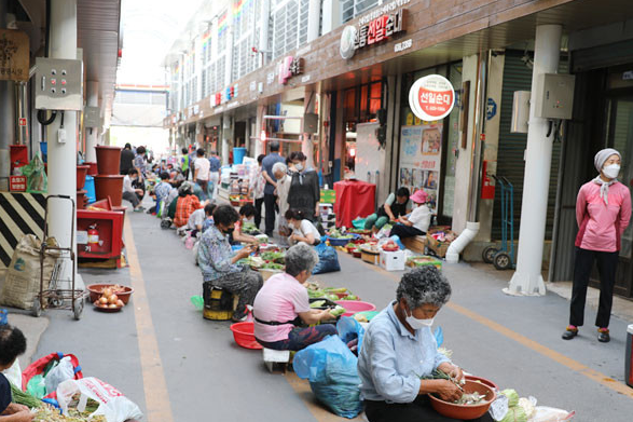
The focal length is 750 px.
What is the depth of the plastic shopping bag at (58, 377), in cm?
558.6
